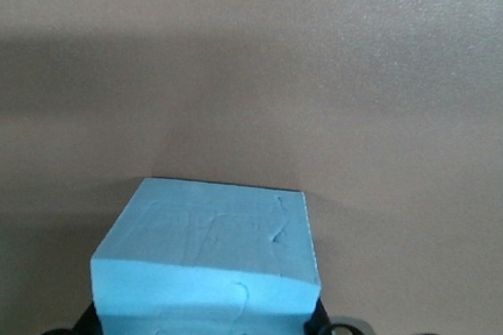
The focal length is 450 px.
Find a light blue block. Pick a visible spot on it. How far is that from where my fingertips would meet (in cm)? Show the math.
Where the fingertips would meet: pixel (210, 291), depth ≈ 16.4 cm
Light blue block: pixel (207, 279), depth ≈ 11.5 cm
Forward = object depth - fingertip depth = 11.5 - 16.4 = -4.9 cm
Right of the fingertips ≈ 0.2 cm
Down from the fingertips ≈ -2.1 cm
Distance = √(forward² + right² + down²) = √((-4.9)² + 0.2² + (-2.1)²) = 5.3 cm
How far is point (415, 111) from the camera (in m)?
0.17
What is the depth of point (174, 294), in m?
0.12
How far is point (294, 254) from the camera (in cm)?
12.7
